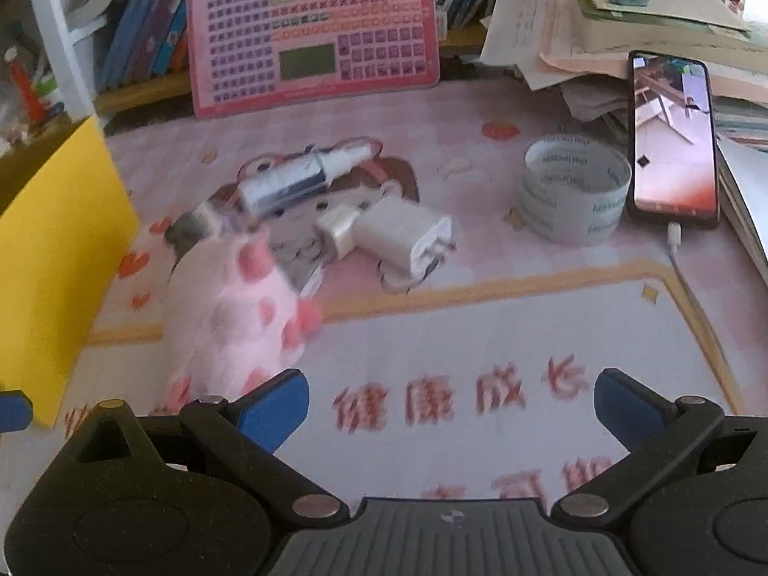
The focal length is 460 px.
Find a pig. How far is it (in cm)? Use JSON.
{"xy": [233, 317], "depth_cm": 19.9}
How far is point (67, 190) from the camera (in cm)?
25.0
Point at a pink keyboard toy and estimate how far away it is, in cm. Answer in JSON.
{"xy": [312, 17], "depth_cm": 47.4}
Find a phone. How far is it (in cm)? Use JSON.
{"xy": [673, 139], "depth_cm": 32.3}
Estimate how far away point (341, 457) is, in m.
0.21
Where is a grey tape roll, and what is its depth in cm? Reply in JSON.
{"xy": [575, 194], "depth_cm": 28.8}
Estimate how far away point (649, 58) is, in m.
0.34
